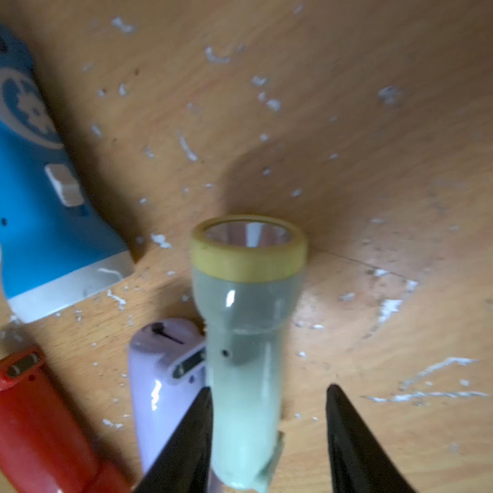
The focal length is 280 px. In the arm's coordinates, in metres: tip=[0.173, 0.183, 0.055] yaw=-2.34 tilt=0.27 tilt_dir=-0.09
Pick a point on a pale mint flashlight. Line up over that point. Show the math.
Pale mint flashlight: at (252, 291)
Spot straight below the gripper: (265, 379)
Error right in the image ≈ -0.004 m
Error up in the image ≈ 0.035 m
Image right, in the arm's axes = (cos(yaw), sin(yaw)) = (cos(-2.34), sin(-2.34)) = (-0.696, -0.718)
Image up, in the arm's axes = (-sin(yaw), cos(yaw)) = (0.718, -0.696)
Move = error right * image right + error up * image up = -0.004 * (-0.696, -0.718) + 0.035 * (0.718, -0.696) = (0.028, -0.021) m
New position = tip + move = (0.173, 0.183) + (0.028, -0.021) = (0.201, 0.162) m
Distance to move = sqrt(0.028^2 + (-0.021)^2) = 0.035 m
Lined up to begin with (within 0.02 m)? 0.035 >= 0.02, so no
